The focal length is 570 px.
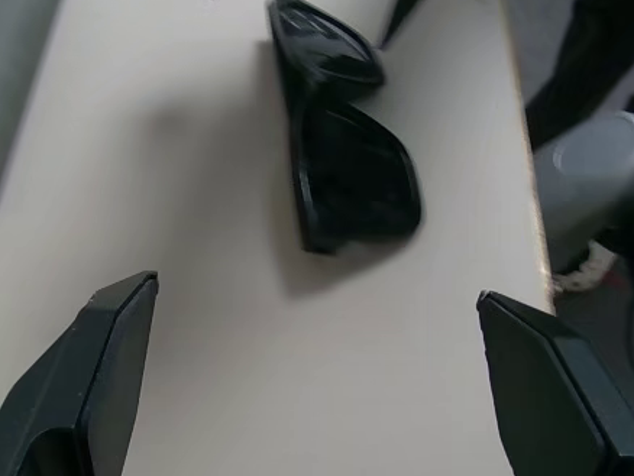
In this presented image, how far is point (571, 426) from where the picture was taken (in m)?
0.089

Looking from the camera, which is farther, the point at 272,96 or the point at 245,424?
the point at 272,96

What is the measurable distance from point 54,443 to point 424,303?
0.477 ft

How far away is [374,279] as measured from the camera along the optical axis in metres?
0.206

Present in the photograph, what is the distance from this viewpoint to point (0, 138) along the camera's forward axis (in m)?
0.211

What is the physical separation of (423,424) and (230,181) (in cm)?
11.7

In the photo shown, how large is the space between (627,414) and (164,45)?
10.02 inches

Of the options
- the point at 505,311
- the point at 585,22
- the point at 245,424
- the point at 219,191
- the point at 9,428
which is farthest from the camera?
the point at 585,22

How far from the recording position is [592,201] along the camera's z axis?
0.503 meters

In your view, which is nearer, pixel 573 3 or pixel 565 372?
pixel 565 372

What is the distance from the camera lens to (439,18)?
315mm

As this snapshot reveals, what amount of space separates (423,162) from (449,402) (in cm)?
10.9

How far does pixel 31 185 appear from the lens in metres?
0.215

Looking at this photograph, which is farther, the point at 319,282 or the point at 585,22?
the point at 585,22

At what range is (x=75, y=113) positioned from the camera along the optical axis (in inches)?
9.54

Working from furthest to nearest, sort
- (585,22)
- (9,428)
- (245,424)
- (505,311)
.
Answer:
1. (585,22)
2. (245,424)
3. (505,311)
4. (9,428)

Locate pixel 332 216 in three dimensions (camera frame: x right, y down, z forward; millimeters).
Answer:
(5, -8, 205)

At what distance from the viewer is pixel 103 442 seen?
0.276ft

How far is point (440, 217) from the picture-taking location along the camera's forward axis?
22.9 centimetres

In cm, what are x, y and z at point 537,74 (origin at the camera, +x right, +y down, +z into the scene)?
(57.0, -42.4, 157.1)

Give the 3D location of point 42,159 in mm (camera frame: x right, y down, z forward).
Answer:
(-110, -32, 224)

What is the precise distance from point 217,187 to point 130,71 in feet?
0.272

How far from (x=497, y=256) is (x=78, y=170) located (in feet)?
0.540
